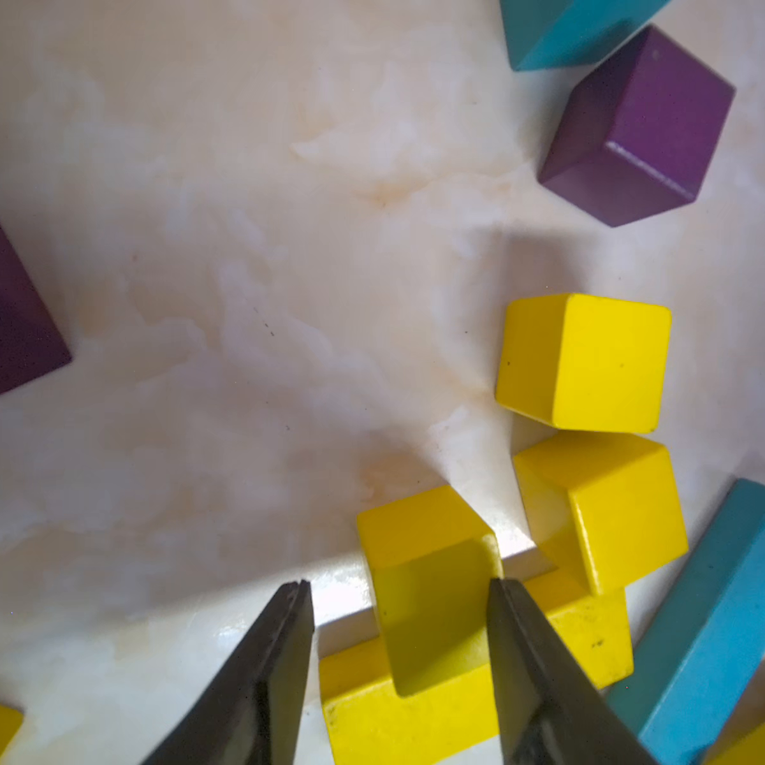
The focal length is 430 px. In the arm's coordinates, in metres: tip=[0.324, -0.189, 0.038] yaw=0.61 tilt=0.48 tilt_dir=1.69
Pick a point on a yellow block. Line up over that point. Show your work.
Yellow block: pixel (583, 352)
Spot straight below the gripper: (395, 607)
Error right in the image ≈ 0.044 m
Error up in the image ≈ 0.053 m
Image right, in the arm's axes = (cos(yaw), sin(yaw)) = (cos(0.61), sin(0.61)) = (0.820, 0.573)
Image up, in the arm's axes = (-sin(yaw), cos(yaw)) = (-0.573, 0.820)
Move = error right × image right + error up × image up = 0.044 × (0.820, 0.573) + 0.053 × (-0.573, 0.820) = (0.006, 0.069) m
Goal = tip + move = (0.324, -0.189) + (0.006, 0.069) = (0.330, -0.120) m
Distance to move = √(0.006² + 0.069²) = 0.069 m
Lined up already (within 0.02 m)? 0.069 ≥ 0.02, so no
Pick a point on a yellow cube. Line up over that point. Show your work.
Yellow cube: pixel (596, 482)
Spot straight below the gripper: (395, 607)
Error right in the image ≈ 0.050 m
Error up in the image ≈ 0.023 m
Image right, in the arm's axes = (cos(yaw), sin(yaw)) = (cos(0.61), sin(0.61)) = (0.820, 0.573)
Image up, in the arm's axes = (-sin(yaw), cos(yaw)) = (-0.573, 0.820)
Move = error right × image right + error up × image up = 0.050 × (0.820, 0.573) + 0.023 × (-0.573, 0.820) = (0.028, 0.048) m
Goal = tip + move = (0.324, -0.189) + (0.028, 0.048) = (0.352, -0.141) m
Distance to move = √(0.028² + 0.048²) = 0.056 m
Lined up already (within 0.02 m)? 0.056 ≥ 0.02, so no
